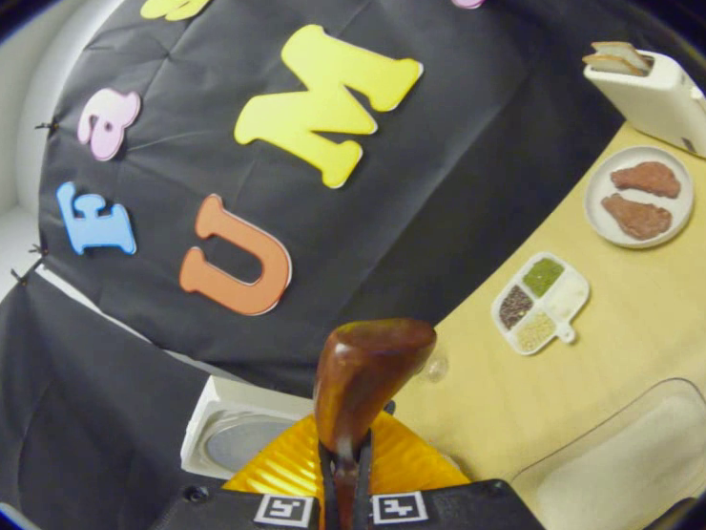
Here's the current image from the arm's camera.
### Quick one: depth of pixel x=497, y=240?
About 0.616 m.

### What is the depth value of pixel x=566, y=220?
Somewhere near 0.463 m.

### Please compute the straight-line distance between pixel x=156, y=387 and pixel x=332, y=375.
About 0.955 m, straight-line.

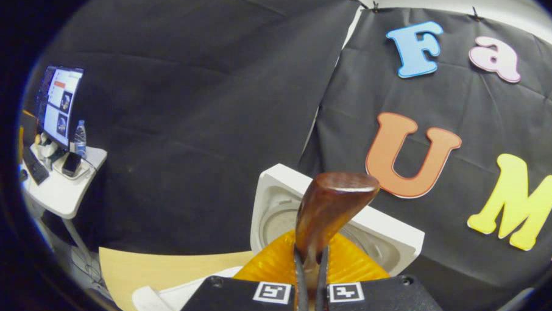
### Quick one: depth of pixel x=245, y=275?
About 0.084 m.

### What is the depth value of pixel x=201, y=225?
Somewhere near 0.935 m.

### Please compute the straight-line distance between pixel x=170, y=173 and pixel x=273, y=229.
About 0.810 m, straight-line.

